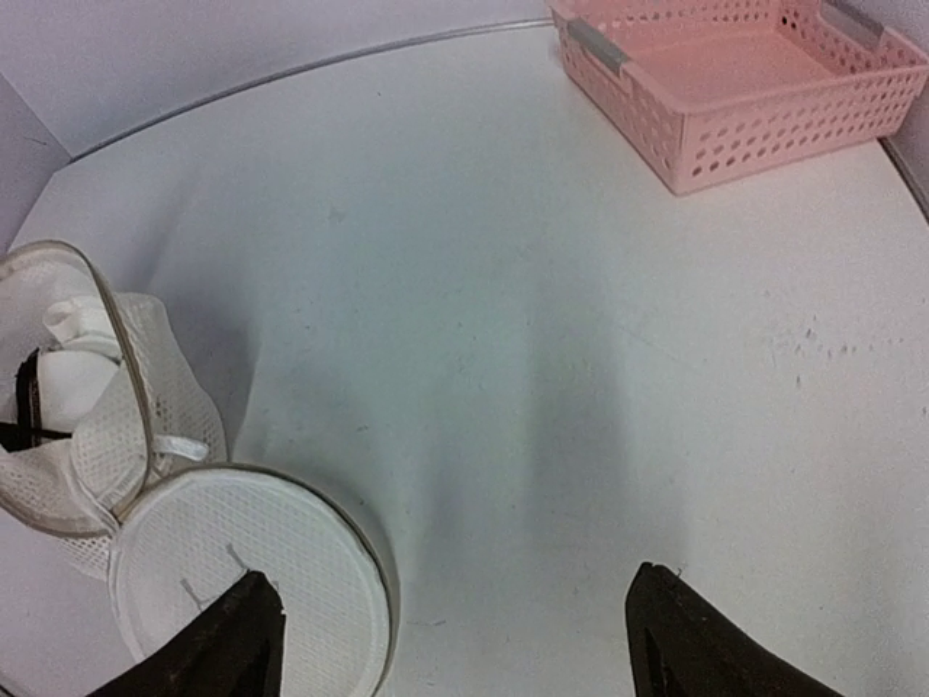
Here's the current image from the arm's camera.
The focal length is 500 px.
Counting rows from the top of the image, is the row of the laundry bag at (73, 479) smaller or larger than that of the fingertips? smaller
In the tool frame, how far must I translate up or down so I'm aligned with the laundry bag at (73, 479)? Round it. down 6 cm
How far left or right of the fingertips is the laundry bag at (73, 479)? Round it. left 20 cm
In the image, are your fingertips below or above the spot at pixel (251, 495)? below
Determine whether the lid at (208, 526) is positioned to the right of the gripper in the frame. no
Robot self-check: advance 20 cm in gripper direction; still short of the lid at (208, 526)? no
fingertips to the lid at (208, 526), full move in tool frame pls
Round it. left 13 cm, down 9 cm and forward 10 cm
